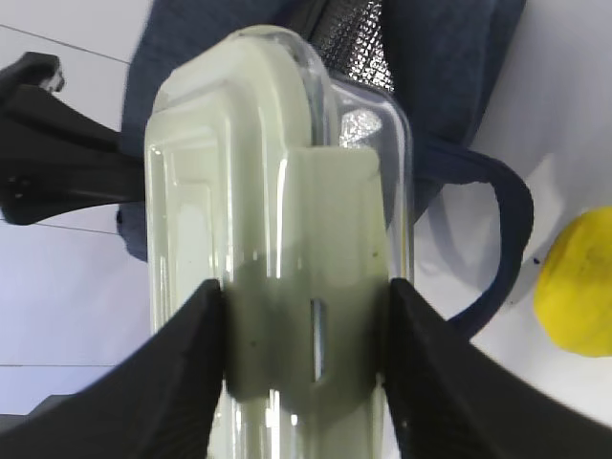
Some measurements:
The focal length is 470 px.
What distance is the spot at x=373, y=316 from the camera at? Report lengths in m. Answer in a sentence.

The spot at x=373, y=316 lies at roughly 0.102 meters from the camera.

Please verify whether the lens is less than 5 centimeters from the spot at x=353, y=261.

No

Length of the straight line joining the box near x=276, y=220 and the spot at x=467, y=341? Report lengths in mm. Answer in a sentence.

The real-world distance between the box near x=276, y=220 and the spot at x=467, y=341 is approximately 43 millimeters.

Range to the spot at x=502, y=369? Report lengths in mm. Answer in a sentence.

The spot at x=502, y=369 has a depth from the camera of 78 millimeters.

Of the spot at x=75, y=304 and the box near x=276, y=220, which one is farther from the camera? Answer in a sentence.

For the box near x=276, y=220 versus the spot at x=75, y=304, the deeper object is the spot at x=75, y=304.

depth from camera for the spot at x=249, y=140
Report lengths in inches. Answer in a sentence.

The spot at x=249, y=140 lies at roughly 4.0 inches from the camera.

